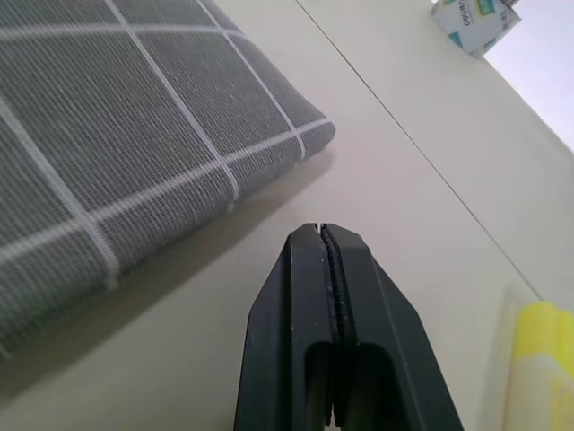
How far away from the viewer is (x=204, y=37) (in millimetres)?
127

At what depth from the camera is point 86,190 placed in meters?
0.079

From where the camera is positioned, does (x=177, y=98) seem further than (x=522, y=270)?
No

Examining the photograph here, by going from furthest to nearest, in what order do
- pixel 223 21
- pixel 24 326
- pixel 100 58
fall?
pixel 223 21 → pixel 100 58 → pixel 24 326

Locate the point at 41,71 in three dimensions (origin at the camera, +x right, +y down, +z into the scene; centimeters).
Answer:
(-5.8, -3.5, 8.5)

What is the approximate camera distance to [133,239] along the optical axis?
0.082m

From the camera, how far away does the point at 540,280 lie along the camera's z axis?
22.2 centimetres

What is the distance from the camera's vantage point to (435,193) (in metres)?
0.214

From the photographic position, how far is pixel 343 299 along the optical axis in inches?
2.54

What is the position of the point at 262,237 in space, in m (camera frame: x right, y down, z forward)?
(-0.007, 0.008, 0.121)

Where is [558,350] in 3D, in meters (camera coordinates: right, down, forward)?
(0.125, 0.061, 0.158)

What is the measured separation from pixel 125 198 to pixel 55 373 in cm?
4.0

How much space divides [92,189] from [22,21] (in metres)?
0.049

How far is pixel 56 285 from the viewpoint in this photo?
0.071 metres

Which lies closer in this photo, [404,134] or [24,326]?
[24,326]

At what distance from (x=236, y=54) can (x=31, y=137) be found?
0.268 ft

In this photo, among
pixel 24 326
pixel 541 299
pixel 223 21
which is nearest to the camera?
pixel 24 326

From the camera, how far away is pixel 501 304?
0.182 m

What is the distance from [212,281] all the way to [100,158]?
0.144 feet

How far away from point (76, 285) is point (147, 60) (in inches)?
2.70

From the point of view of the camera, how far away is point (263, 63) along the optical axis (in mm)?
146

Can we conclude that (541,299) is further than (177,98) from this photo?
Yes

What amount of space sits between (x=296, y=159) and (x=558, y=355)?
146mm
